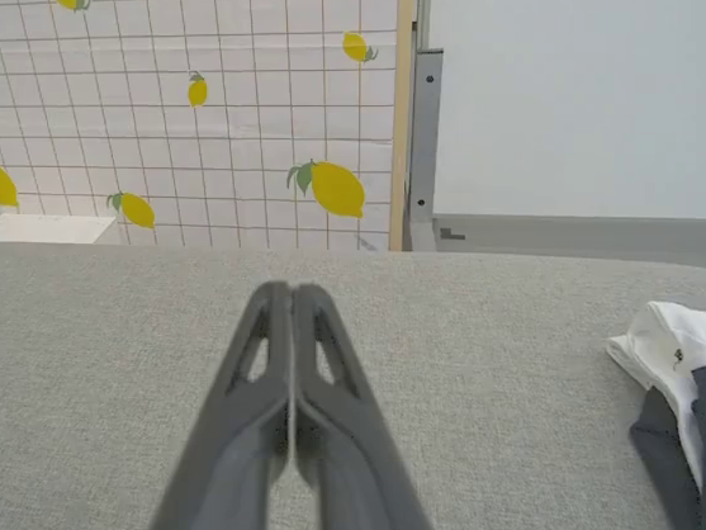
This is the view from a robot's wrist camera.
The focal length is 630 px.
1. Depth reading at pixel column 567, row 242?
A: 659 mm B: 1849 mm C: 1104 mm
C
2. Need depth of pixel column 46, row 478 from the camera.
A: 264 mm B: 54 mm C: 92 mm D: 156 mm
A
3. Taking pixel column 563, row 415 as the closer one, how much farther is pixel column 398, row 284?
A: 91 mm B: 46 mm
A
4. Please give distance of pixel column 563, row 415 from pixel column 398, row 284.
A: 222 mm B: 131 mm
B
